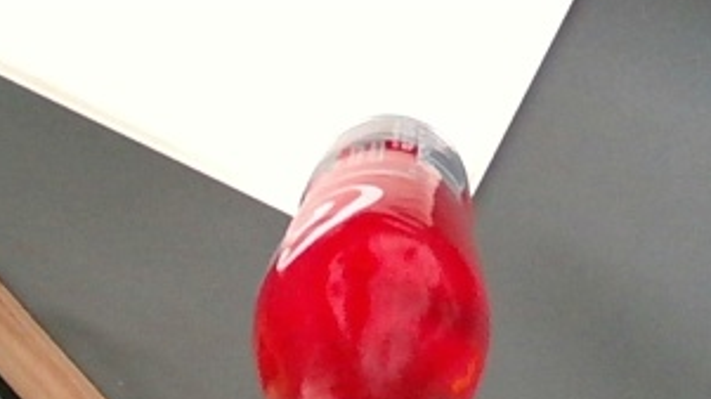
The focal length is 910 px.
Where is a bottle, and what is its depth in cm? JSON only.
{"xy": [372, 322], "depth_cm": 15.2}
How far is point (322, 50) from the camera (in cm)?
54.0
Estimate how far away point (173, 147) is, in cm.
54.9
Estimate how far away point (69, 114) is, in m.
0.548
